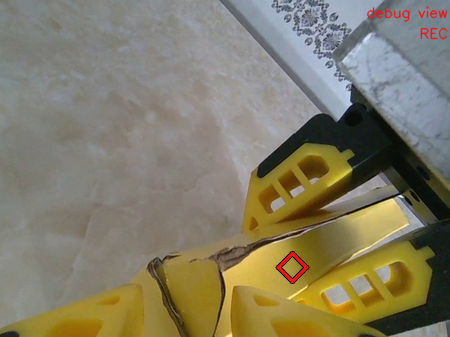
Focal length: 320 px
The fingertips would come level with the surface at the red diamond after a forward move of 3 cm.
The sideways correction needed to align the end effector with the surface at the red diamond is 4 cm right.
